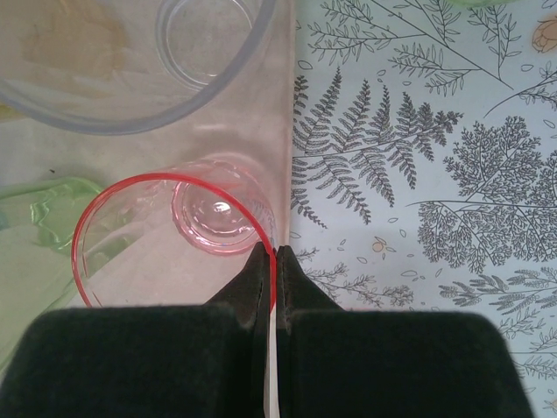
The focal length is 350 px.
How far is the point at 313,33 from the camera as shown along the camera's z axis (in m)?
0.201

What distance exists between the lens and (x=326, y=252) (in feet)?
0.794

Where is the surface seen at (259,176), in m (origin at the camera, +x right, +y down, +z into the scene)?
(-0.012, -0.021, 0.223)

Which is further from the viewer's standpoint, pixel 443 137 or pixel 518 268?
pixel 518 268

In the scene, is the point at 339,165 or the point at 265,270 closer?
the point at 265,270

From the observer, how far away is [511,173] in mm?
223

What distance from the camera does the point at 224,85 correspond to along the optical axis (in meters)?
0.207

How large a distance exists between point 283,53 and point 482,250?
0.620ft

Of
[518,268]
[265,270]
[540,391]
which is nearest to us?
[265,270]

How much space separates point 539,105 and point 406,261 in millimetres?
128

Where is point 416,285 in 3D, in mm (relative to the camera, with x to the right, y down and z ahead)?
(100, 55, 249)

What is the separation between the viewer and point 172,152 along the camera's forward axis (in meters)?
0.219

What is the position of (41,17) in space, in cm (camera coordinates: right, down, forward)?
(-13.7, -11.0, 19.8)

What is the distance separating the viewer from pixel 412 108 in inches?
8.37

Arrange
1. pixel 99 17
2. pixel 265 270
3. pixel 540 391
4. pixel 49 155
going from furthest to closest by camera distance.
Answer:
pixel 540 391 > pixel 49 155 > pixel 99 17 > pixel 265 270

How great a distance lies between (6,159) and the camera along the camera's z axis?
0.223m

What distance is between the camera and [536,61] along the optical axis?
203 millimetres

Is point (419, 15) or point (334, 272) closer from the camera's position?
point (419, 15)

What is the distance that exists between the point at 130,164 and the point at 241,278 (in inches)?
6.05

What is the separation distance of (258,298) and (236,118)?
14.9cm

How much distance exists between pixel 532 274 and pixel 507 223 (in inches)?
1.82

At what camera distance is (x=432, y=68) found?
0.205 m

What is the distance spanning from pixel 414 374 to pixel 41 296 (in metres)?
0.292
